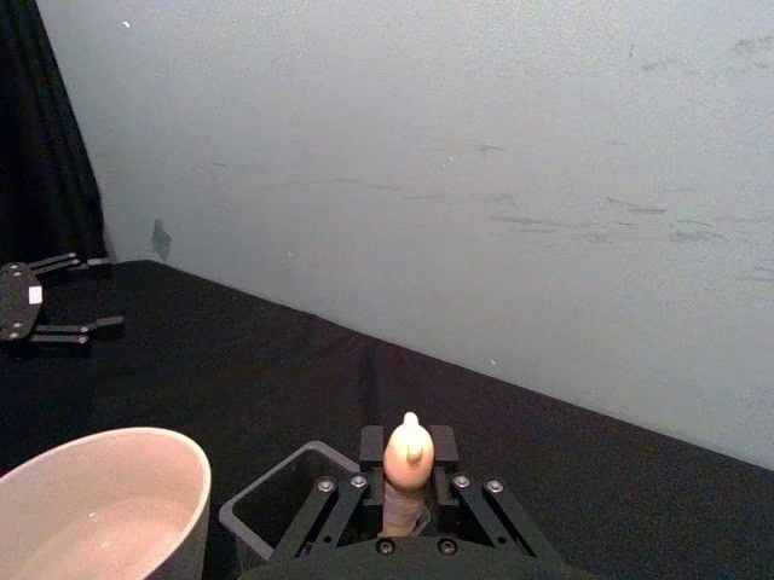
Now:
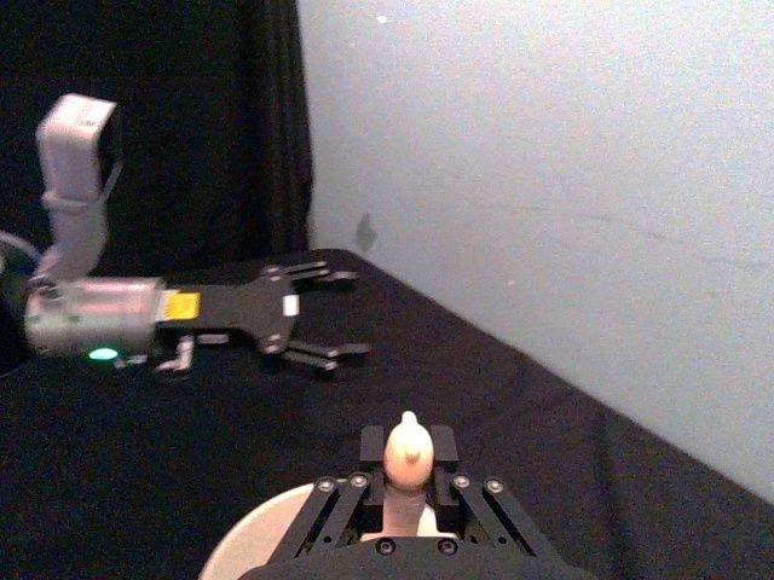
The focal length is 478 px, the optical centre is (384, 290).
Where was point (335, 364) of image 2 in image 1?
[88, 337]
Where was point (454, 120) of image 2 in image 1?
[213, 114]
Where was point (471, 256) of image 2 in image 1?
[255, 239]
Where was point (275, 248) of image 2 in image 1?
hidden
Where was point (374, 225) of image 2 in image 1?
[167, 229]
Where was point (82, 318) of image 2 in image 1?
out of view
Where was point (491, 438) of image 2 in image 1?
[278, 386]
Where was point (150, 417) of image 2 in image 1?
out of view
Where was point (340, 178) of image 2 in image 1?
[125, 188]
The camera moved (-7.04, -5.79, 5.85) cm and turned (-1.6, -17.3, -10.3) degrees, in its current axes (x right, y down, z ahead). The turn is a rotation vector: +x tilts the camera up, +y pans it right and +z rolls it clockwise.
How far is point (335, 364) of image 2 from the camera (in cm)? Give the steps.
In image 1: (88, 337)
Lens distortion: small
Without the rotation = (88, 337) rotated by (1.6, 17.3, 10.3) degrees = (258, 284)
Disparity in y = 284 - 364 = -80 px
Pixels from centre = 284 - 290 = -6 px
Depth = (focal length * move down - pixels from centre * move ahead) / disparity = (478 * (-5.79) - (-6) * 5.85) / (-80) = (-2767.62 - (-35.1)) / (-80) = -2732.52 / (-80) = 34.2 cm
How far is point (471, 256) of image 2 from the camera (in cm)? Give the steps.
In image 1: (255, 239)
Lens distortion: small
Without the rotation = (255, 239) rotated by (1.6, 17.3, 10.3) degrees = (413, 218)
Disparity in x = 413 - 471 = -58 px
Pixels from centre = 413 - 384 = 29 px
Depth = (focal length * move right - pixels from centre * move ahead) / disparity = (478 * (-7.04) - 29 * 5.85) / (-58) = (-3365.12 - 169.65) / (-58) = -3534.77 / (-58) = 60.9 cm
